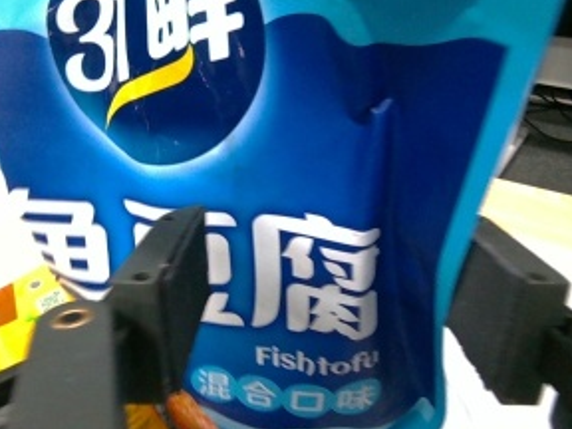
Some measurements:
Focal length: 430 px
Question: From where this photo was taken, how far away is the surface at (10, 352)?
Answer: About 0.146 metres

Question: Distance of the surface at (459, 175) from the lens?
Answer: About 0.077 metres

Question: Where in the image do you see the blue pouch, and how far from the camera (in meters)?
Answer: (259, 183), 0.109 metres

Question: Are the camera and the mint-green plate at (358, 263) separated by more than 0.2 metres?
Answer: No mint-green plate in this image

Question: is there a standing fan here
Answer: No

